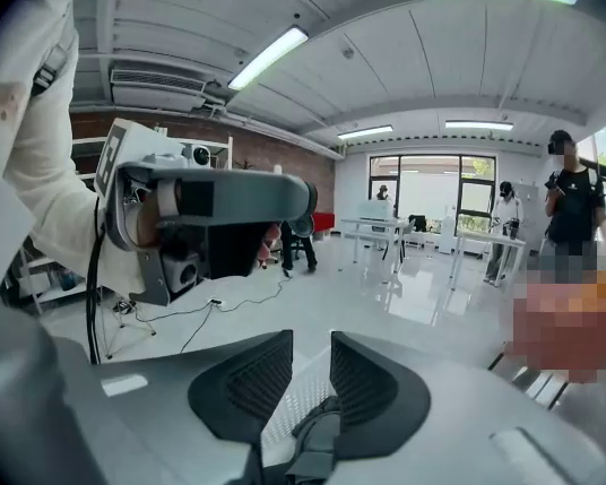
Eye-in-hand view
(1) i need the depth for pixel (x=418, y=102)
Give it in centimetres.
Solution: About 201.0 cm.
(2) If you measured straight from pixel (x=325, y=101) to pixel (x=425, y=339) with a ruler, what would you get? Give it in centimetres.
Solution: About 372.9 cm.
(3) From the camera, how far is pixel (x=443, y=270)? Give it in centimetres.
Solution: About 231.9 cm.
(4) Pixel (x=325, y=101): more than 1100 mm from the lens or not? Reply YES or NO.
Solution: YES.
